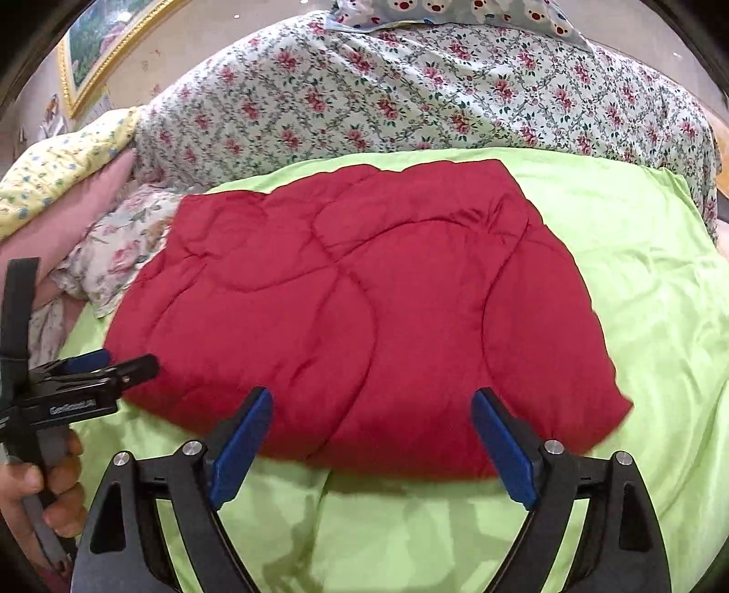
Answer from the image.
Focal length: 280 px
> I want to know how far the point at <454, 452> is from the camera. (in inches)
About 4.9 inches.
> The point at <337, 200> vs the point at <448, 423>, which is nearer the lens?
The point at <448, 423>.
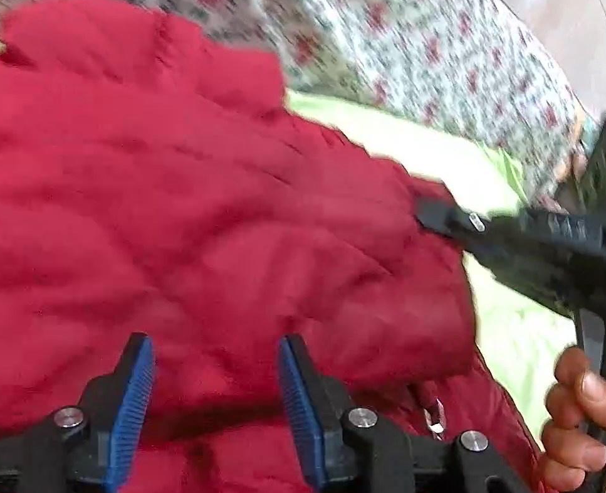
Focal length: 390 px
> I want to know how far the point at <418, 16> is from the camera. (in inches)
About 19.5 inches.
> The point at <306, 445> vs the point at <141, 36>, which is nearer the lens?
The point at <306, 445>.
